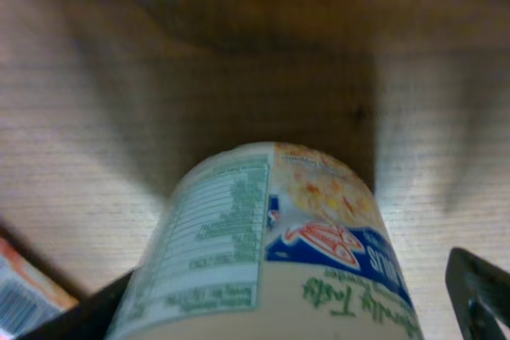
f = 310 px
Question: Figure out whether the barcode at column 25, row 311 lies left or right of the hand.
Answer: To grasp the barcode at column 25, row 311, the jaws have to slide left.

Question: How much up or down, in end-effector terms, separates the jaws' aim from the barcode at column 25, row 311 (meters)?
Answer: To line the gripper up with the barcode at column 25, row 311 in its own frame, it must move 0.018 m down.

